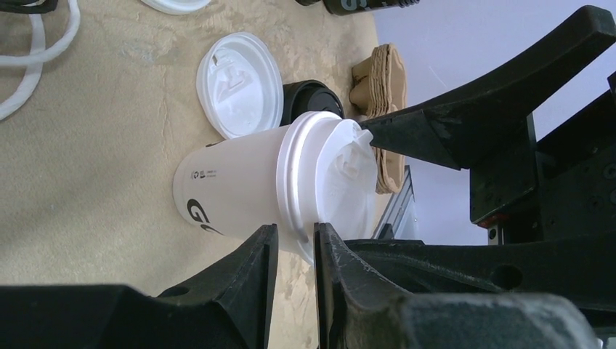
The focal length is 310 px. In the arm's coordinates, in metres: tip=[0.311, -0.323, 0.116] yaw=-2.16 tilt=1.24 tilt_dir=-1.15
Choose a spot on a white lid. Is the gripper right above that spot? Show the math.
White lid: pixel (238, 73)
Spot straight below the gripper: (296, 230)
Gap right in the image ≈ 0.055 m, after correcting for the viewing angle (in raw pixels, the point is left of the landing spot)
Gap up in the image ≈ 0.122 m
Image right, in the arm's axes = (cos(yaw), sin(yaw)) = (cos(-2.16), sin(-2.16)) = (-0.556, -0.831)
Image up, in the arm's axes = (-sin(yaw), cos(yaw)) = (0.831, -0.556)
Move = gap right × image right + gap up × image up = 0.055 × (-0.556, -0.831) + 0.122 × (0.831, -0.556) = (0.071, -0.114) m
Goal = tip + move = (0.311, -0.323) + (0.071, -0.114) = (0.382, -0.437) m
Distance to move = √(0.071² + (-0.114)²) = 0.134 m
Lined up (within 0.02 m)? 0.134 ≥ 0.02, so no
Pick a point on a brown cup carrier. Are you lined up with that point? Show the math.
Brown cup carrier: pixel (377, 94)
Spot straight below the gripper: (296, 230)
Gap right in the image ≈ 0.276 m
Gap up in the image ≈ 0.166 m
Image right, in the arm's axes = (cos(yaw), sin(yaw)) = (cos(-2.16), sin(-2.16)) = (-0.556, -0.831)
Image up, in the arm's axes = (-sin(yaw), cos(yaw)) = (0.831, -0.556)
Move = gap right × image right + gap up × image up = 0.276 × (-0.556, -0.831) + 0.166 × (0.831, -0.556) = (-0.016, -0.322) m
Goal = tip + move = (0.311, -0.323) + (-0.016, -0.322) = (0.295, -0.645) m
Distance to move = √((-0.016)² + (-0.322)²) = 0.322 m
Lined up (within 0.02 m)? 0.322 ≥ 0.02, so no
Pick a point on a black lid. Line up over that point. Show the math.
Black lid: pixel (309, 96)
Spot straight below the gripper: (296, 230)
Gap right in the image ≈ 0.119 m
Gap up in the image ≈ 0.117 m
Image right, in the arm's axes = (cos(yaw), sin(yaw)) = (cos(-2.16), sin(-2.16)) = (-0.556, -0.831)
Image up, in the arm's axes = (-sin(yaw), cos(yaw)) = (0.831, -0.556)
Move = gap right × image right + gap up × image up = 0.119 × (-0.556, -0.831) + 0.117 × (0.831, -0.556) = (0.031, -0.164) m
Goal = tip + move = (0.311, -0.323) + (0.031, -0.164) = (0.342, -0.487) m
Distance to move = √(0.031² + (-0.164)²) = 0.167 m
Lined up before the move (within 0.02 m)? 0.167 ≥ 0.02, so no
